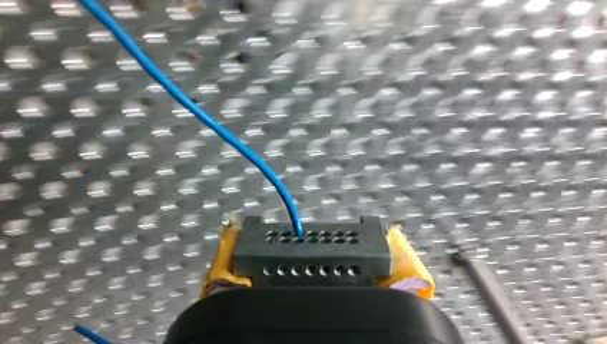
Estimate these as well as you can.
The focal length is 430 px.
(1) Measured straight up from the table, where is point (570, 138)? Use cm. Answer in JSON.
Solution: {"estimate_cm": 0.0}
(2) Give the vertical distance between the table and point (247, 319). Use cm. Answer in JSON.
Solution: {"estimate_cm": 12.6}
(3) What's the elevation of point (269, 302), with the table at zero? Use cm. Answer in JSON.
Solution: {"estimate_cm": 12.3}
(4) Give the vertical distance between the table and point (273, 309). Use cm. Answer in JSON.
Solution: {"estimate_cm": 12.4}
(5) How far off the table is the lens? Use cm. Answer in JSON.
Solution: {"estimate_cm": 17.8}
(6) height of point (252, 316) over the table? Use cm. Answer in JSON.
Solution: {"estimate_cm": 12.5}
